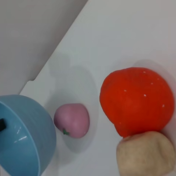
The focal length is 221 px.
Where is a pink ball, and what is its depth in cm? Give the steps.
Location: (71, 119)
Opposite edges: (53, 121), (89, 121)
Size in the image = 89 − 53 = 36 px
Actual size ≈ 6.4 cm
Distance from the camera = focal length × actual size / size in the image = 221 × 6.4 / 36 = 39.3 cm
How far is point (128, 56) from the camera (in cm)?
31.1
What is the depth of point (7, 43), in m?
0.512
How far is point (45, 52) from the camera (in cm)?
57.2
